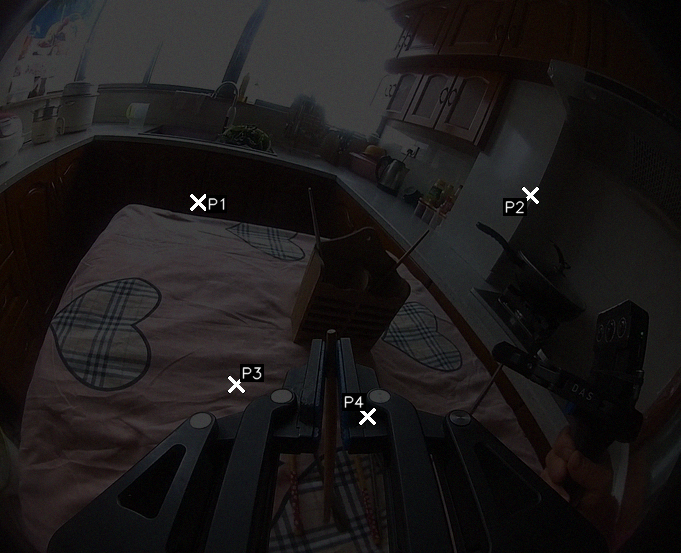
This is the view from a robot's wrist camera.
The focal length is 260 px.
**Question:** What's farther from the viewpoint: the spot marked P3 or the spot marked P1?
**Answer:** The spot marked P1.

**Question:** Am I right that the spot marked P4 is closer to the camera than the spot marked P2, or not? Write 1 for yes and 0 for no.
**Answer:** 1

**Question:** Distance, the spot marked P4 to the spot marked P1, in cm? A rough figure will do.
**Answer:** Roughly 146 cm in a straight line.

